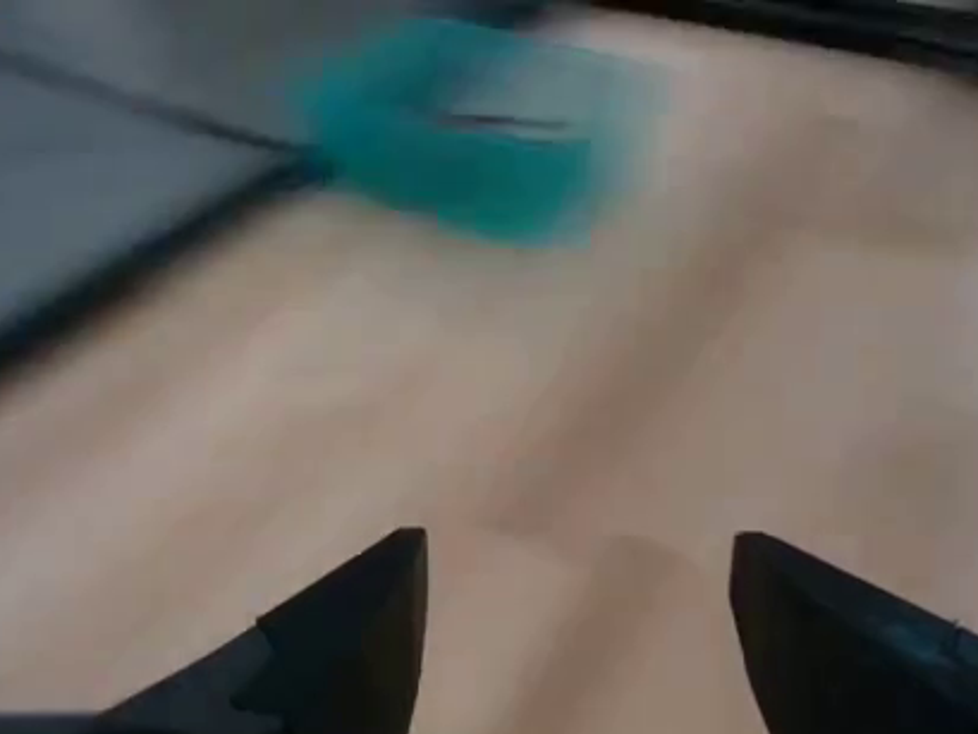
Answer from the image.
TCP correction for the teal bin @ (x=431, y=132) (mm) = left by 58 / up by 68
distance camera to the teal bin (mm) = 409
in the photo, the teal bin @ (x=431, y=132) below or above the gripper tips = above
